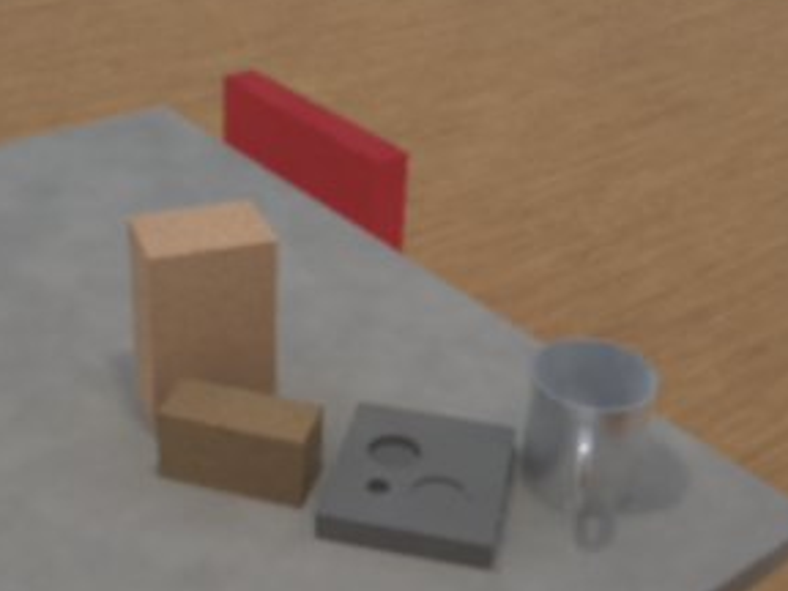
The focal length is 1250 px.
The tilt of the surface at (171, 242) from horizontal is 2 degrees.
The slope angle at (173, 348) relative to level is 90 degrees.
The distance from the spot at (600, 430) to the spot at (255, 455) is 252 millimetres.
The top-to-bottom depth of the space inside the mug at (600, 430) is 96 millimetres.
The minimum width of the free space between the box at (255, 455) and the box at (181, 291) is 7 millimetres.
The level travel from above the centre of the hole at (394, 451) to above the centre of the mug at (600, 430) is 145 millimetres.
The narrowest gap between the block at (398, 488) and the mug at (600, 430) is 7 millimetres.
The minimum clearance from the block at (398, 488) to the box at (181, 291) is 68 millimetres.
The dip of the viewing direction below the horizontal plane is 31 degrees.
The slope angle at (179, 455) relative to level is 90 degrees.
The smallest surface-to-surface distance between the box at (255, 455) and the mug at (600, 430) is 153 millimetres.
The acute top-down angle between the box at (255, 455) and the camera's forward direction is 77 degrees.
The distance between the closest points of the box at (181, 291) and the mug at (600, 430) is 201 millimetres.
